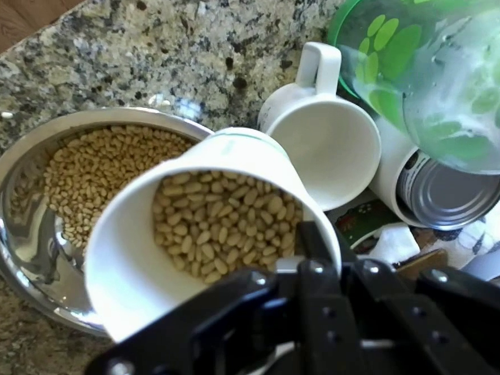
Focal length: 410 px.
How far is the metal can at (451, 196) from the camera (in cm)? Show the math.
True size ≈ 7.4 cm
Edges: (397, 182), (492, 207)
Apparent size = √((492 − 397)² + (207 − 182)²) = 98 px
Depth = focal length × true size ÷ apparent size = 410 × 7.4 ÷ 98 = 31.0 cm
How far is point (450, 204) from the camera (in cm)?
31.6
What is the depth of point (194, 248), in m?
0.195
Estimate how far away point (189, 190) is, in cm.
19.1
